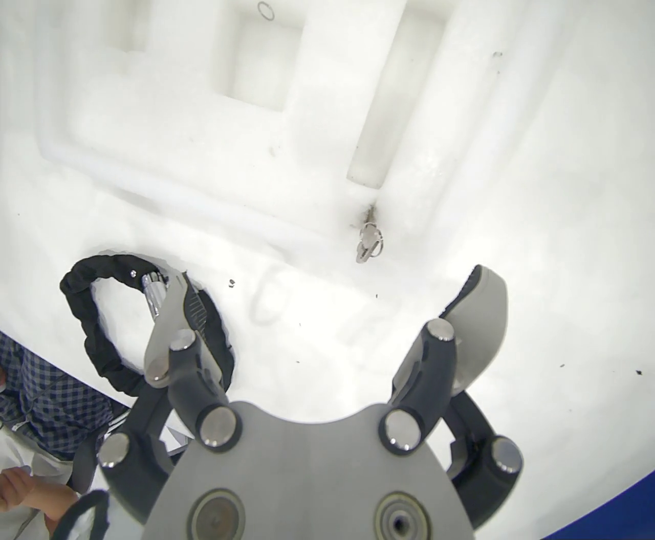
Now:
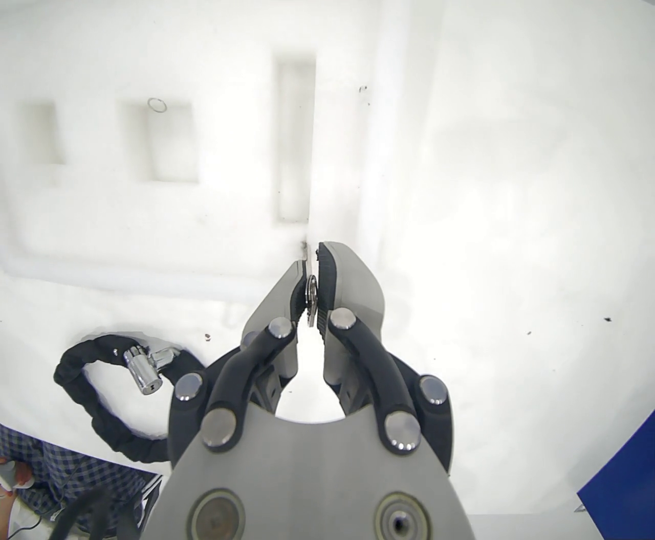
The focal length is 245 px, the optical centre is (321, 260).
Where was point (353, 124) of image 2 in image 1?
[470, 87]
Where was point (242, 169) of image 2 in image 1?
[334, 107]
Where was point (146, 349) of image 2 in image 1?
[165, 278]
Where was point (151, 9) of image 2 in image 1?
out of view
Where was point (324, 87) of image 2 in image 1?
[452, 40]
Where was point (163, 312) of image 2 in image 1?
[193, 246]
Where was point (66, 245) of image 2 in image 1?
[119, 143]
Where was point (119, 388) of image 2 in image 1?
[124, 313]
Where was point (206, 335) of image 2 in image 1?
[231, 281]
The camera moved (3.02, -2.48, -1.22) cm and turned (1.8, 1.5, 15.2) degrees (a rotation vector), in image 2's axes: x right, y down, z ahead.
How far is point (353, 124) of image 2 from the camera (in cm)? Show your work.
Same point in image 1: (470, 87)
Lens distortion: too large to triangulate
Depth by eye ~ 13.5 cm
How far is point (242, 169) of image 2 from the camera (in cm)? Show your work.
Same point in image 1: (334, 107)
Lens distortion: small
With the camera's turn undone = (334, 107) rotated by (-1.8, -1.5, -15.2) degrees = (289, 120)
Shift in y = 120 - 169 = -49 px
Pixels from centre = 120 - 260 = -140 px
Depth = (focal length * move down - pixels from centre * move ahead) / shift = (245 * (-2.48) - (-140) * (-1.22)) / (-49) = (-607.6 - 170.8) / (-49) = -778.4 / (-49) = 15.9 cm
